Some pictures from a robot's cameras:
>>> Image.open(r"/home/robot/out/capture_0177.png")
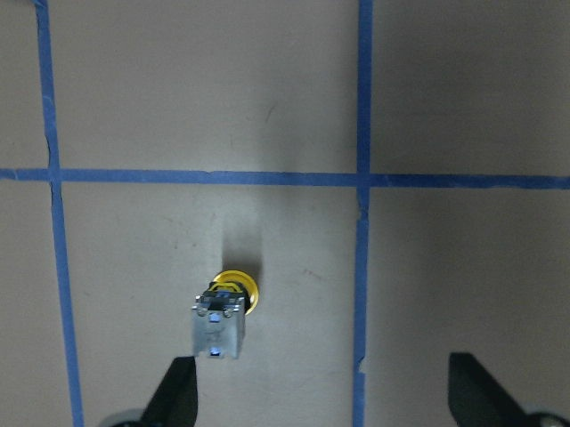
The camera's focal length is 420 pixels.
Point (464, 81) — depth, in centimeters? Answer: 28.0 cm
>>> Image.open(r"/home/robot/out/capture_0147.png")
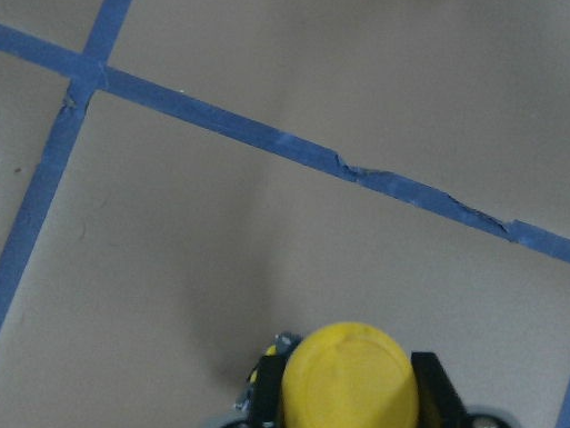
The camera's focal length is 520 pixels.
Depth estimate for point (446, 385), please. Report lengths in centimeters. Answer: 13.5 cm
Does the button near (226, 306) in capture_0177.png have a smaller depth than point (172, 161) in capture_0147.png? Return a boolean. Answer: false
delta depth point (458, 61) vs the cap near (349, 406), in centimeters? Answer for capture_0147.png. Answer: 7.9 cm
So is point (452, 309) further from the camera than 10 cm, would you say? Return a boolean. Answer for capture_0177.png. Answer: true
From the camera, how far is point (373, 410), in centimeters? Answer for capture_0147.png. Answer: 13.6 cm
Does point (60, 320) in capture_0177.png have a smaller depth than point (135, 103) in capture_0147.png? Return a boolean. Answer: false
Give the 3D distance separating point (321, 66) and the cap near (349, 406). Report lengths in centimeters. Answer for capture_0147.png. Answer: 13.4 cm
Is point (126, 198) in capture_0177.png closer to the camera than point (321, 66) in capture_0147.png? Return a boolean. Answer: false
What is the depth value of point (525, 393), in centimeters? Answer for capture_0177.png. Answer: 32.2 cm
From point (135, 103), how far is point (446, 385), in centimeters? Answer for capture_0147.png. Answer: 15.1 cm
